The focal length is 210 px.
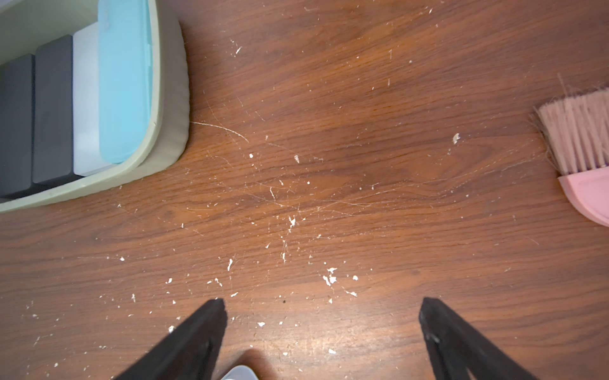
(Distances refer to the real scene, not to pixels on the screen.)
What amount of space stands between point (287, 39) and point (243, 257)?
0.26m

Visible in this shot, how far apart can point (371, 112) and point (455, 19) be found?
0.418 ft

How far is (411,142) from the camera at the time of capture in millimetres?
225

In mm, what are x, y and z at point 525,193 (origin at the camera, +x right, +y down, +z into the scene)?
(200, 2, 199)

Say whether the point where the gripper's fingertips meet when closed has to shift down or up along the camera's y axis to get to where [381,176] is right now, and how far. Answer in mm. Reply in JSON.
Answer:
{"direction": "up", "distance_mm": 65}

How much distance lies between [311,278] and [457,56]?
0.883 feet

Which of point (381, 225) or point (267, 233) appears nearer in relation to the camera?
point (381, 225)

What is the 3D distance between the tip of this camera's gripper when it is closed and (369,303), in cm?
14.4

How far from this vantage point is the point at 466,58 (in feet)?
0.73

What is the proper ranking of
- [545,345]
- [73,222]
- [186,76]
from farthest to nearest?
[73,222], [186,76], [545,345]

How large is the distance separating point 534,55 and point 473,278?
0.701 feet

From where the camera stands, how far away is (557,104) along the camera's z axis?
19.2 cm

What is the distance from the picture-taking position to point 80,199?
0.31m

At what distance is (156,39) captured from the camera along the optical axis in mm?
224

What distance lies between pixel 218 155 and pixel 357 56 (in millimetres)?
200

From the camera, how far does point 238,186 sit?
0.26 m

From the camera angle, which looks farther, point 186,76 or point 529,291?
point 186,76

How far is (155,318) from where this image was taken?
0.26 m

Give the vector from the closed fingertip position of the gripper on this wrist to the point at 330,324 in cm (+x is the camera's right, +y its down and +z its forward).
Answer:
(1.9, 7.8, 12.5)

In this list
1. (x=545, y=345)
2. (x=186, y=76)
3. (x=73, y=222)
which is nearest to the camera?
(x=545, y=345)

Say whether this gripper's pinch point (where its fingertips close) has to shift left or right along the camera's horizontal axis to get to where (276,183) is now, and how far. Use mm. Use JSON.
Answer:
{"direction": "left", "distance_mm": 41}

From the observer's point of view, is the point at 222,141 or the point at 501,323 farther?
the point at 222,141

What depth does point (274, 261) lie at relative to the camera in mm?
240

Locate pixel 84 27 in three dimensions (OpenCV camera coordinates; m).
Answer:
(-0.325, -0.218, 0.304)

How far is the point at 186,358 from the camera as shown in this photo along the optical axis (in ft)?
0.23

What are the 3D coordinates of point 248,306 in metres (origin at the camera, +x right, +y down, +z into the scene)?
(-0.071, 0.122, 0.240)

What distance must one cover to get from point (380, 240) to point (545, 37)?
9.78 inches
